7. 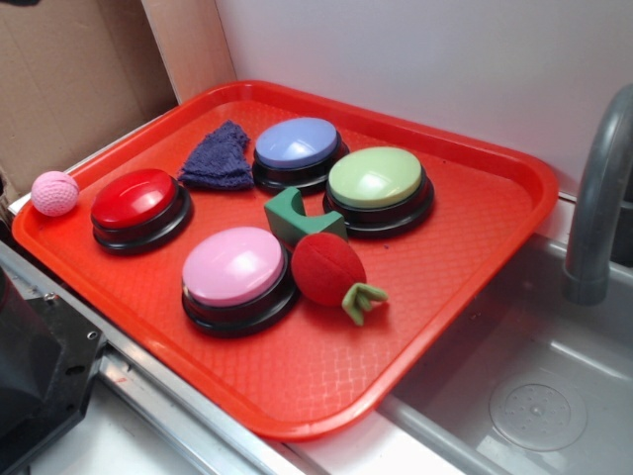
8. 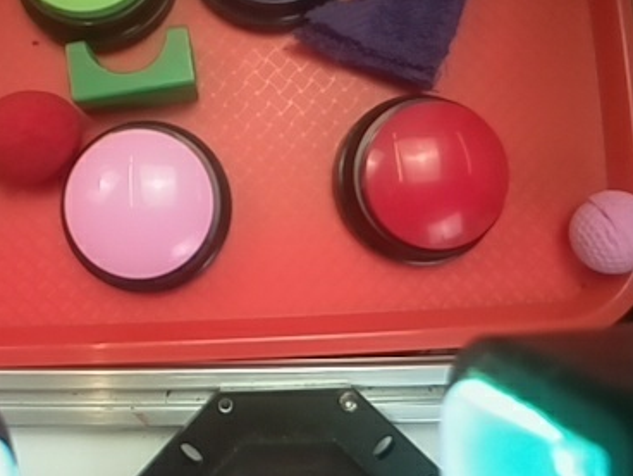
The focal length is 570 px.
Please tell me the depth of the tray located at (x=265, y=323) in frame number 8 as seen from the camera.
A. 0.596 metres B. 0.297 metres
B. 0.297 metres
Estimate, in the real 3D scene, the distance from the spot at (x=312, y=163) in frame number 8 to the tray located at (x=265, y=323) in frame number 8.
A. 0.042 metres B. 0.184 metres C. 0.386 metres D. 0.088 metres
D. 0.088 metres
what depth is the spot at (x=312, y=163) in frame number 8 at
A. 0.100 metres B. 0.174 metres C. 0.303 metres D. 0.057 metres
C. 0.303 metres
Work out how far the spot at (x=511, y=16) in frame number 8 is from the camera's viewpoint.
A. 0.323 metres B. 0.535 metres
A. 0.323 metres
